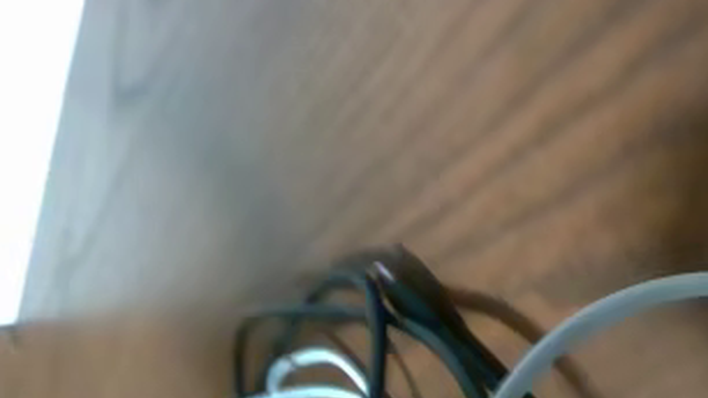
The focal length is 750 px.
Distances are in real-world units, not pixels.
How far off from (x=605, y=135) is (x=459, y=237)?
0.168 ft

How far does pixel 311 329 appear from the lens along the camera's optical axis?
252 mm

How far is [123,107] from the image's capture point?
0.433 metres

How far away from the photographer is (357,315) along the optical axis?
8.71 inches

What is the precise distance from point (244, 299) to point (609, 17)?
0.197 metres

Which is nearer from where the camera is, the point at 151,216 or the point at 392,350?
the point at 392,350

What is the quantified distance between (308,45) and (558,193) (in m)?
0.118

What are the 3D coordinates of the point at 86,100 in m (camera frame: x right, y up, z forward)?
(-0.169, 0.062, 0.506)

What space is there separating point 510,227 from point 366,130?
6.5 centimetres

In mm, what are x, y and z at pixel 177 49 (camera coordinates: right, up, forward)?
(-79, 67, 355)

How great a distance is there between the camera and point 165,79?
369mm

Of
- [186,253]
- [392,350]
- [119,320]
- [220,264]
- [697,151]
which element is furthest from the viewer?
[119,320]

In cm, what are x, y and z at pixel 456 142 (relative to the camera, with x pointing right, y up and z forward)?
(2.6, 1.4, 18.3)

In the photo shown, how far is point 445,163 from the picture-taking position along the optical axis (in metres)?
0.188

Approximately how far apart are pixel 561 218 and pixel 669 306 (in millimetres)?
31

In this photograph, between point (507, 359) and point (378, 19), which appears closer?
point (507, 359)

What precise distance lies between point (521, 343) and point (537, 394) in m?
0.012

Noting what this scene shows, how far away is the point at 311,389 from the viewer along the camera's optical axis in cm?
24.8

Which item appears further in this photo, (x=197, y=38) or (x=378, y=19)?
(x=197, y=38)

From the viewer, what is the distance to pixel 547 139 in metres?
0.158

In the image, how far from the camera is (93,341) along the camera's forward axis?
520 mm

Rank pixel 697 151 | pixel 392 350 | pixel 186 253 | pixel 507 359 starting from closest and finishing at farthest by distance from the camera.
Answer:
pixel 697 151 < pixel 507 359 < pixel 392 350 < pixel 186 253

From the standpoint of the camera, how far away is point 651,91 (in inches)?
5.31
